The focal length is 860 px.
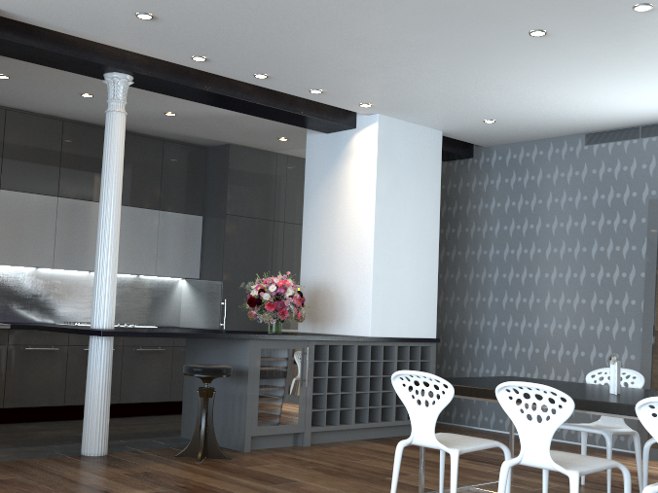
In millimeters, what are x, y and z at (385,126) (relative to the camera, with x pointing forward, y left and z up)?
(8062, -530, 1117)

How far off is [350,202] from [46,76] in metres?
2.94

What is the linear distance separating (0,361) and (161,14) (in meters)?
3.87

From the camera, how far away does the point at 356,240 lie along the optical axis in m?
8.06

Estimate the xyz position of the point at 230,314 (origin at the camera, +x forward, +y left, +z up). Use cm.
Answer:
(956, 110, -76)

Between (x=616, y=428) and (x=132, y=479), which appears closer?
(x=132, y=479)

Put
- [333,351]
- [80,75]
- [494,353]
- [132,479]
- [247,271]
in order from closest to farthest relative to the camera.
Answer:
[132,479] < [80,75] < [333,351] < [494,353] < [247,271]

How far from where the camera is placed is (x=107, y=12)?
5516 millimetres

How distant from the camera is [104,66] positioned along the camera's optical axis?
6406 millimetres

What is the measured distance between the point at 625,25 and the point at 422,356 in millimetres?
4083

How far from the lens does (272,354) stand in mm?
7089

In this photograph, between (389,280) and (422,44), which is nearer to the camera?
(422,44)

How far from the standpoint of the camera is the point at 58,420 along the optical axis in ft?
26.7

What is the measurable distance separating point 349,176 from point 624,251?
8.67ft

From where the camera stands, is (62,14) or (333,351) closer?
(62,14)

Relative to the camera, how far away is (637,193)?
8045mm

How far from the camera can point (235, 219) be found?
964 cm

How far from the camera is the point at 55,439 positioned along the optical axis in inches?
278

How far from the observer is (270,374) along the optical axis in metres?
7.07

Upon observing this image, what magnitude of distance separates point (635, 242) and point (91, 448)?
5094 mm

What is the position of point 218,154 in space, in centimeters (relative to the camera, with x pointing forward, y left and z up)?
(976, 125, 105)

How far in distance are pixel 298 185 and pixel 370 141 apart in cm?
240

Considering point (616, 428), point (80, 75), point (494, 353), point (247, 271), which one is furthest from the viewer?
point (247, 271)
